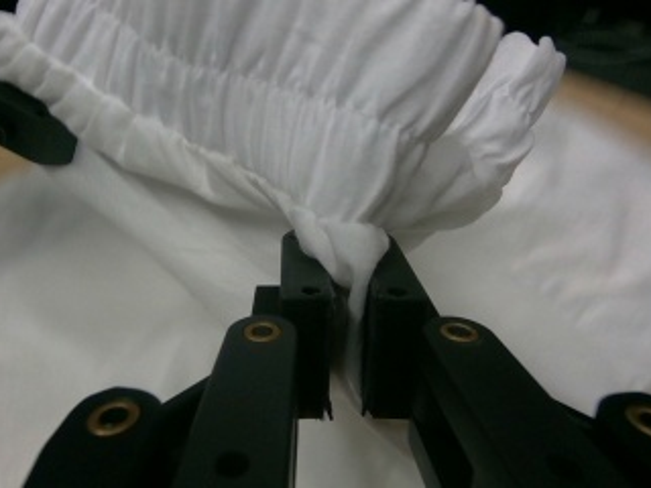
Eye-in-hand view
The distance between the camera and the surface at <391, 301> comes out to 7.6 cm.
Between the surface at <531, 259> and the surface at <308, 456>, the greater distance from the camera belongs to the surface at <531, 259>.
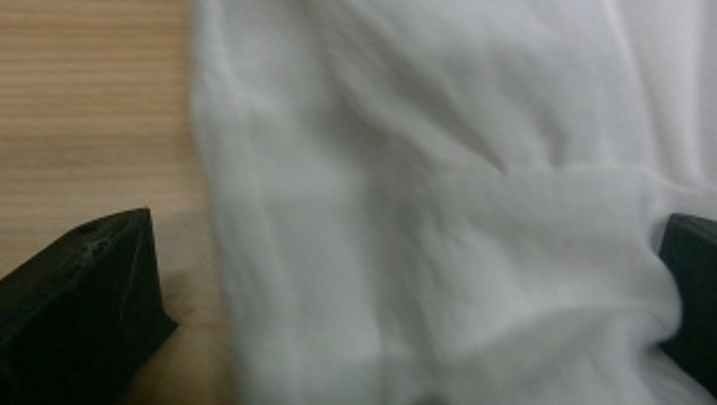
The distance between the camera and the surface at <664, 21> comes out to 11.6 cm.
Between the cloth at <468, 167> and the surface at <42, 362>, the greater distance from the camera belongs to the cloth at <468, 167>.
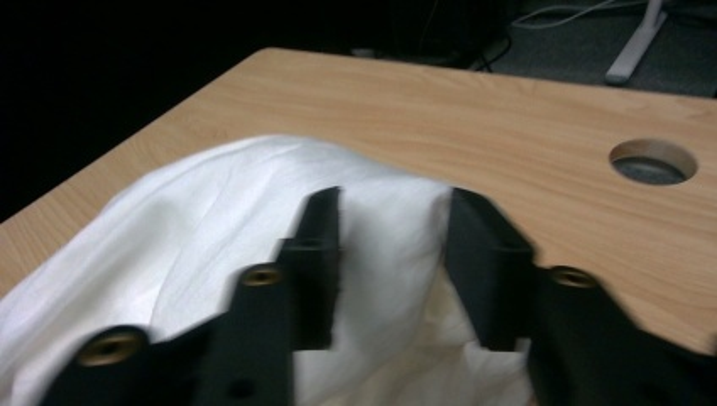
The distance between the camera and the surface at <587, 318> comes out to 6.1 cm.
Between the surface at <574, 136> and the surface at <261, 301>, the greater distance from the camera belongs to the surface at <574, 136>.
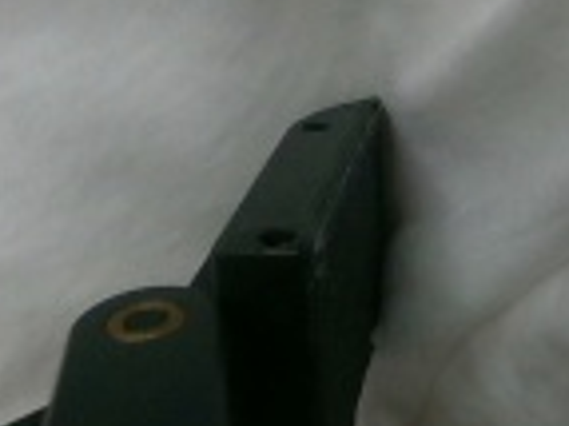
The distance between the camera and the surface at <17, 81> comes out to 14.6 cm.
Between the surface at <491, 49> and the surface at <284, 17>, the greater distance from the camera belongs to the surface at <284, 17>.
